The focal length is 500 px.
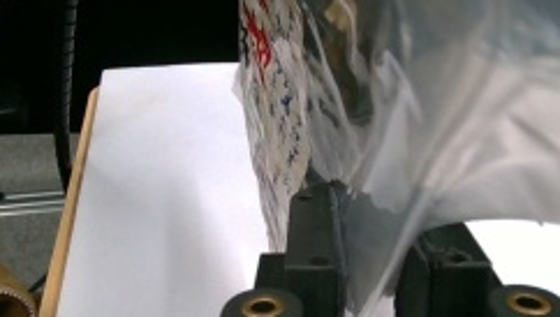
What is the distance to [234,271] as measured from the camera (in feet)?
1.027

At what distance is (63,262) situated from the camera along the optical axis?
0.331 metres

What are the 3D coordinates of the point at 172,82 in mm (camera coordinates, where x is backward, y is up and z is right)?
(-523, 76, -107)

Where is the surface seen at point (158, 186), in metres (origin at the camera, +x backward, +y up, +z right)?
(-0.385, -0.021, -0.090)

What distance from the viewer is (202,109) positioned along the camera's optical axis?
0.478 meters

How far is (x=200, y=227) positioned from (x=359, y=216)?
0.856 feet

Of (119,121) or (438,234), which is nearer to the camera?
(438,234)

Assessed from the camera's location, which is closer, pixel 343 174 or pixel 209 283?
pixel 343 174

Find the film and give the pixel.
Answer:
[376, 248]

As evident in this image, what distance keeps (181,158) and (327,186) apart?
1.014ft

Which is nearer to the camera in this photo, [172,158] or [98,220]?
[98,220]

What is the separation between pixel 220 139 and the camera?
0.437 metres

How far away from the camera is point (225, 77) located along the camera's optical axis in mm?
531

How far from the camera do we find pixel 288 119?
14.3 cm

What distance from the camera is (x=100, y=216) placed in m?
0.358

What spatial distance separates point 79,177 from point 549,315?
1.281 ft

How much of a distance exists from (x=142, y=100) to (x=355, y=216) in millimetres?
422

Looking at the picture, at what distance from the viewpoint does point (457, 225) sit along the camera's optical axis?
0.294ft
